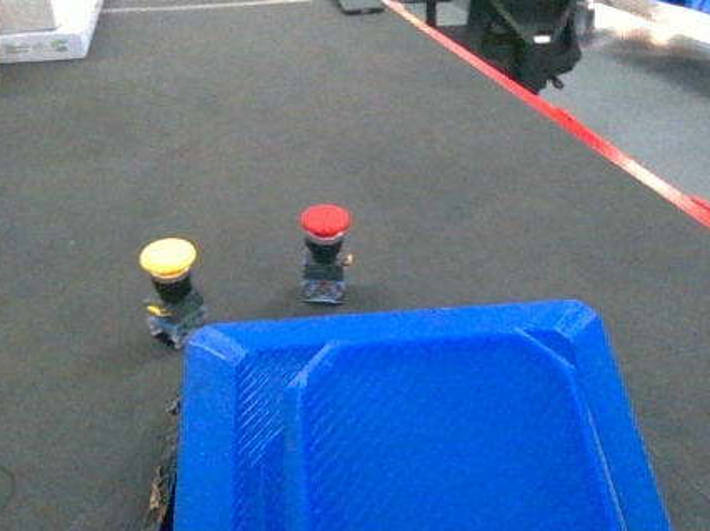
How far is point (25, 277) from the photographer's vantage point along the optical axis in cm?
58.6

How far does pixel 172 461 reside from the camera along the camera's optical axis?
0.224ft

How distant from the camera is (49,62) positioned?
107.2cm

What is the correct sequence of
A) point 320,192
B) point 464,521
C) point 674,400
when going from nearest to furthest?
1. point 464,521
2. point 674,400
3. point 320,192

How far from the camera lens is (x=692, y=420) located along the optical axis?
0.474 m

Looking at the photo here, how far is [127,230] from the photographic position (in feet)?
2.153

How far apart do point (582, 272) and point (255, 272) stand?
29.6cm

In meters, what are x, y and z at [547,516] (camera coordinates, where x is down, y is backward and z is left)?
(0.024, -0.066, -0.018)

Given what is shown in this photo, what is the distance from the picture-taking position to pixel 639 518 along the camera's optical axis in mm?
66

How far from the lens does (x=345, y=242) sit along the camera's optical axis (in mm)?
646

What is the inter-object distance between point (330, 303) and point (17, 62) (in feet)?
2.690

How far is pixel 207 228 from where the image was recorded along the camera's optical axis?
2.172 ft

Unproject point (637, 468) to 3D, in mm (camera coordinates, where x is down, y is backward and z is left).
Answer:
(20, -69, -28)

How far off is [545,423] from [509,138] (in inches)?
33.15

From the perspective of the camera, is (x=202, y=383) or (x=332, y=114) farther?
(x=332, y=114)

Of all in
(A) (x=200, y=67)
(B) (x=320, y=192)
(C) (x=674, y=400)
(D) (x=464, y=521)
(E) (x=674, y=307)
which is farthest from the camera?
(A) (x=200, y=67)

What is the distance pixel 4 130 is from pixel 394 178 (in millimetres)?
514

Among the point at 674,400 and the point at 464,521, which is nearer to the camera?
the point at 464,521

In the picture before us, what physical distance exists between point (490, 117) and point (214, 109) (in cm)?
38.4

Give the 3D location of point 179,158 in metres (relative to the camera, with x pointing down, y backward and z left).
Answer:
(-0.128, -0.794, 0.211)

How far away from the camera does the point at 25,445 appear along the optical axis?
1.414 feet

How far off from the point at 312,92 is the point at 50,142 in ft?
1.219
